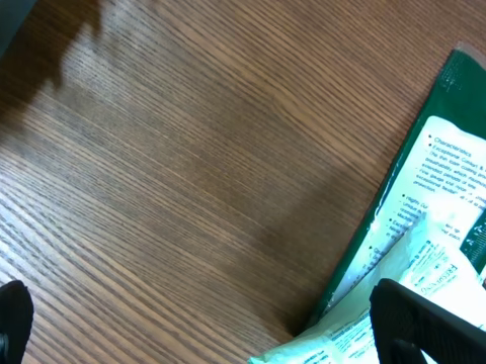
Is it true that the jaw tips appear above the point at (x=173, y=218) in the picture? no
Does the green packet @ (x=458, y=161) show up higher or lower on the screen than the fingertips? higher
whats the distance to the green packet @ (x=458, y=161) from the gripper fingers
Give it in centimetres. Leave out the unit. 16.6
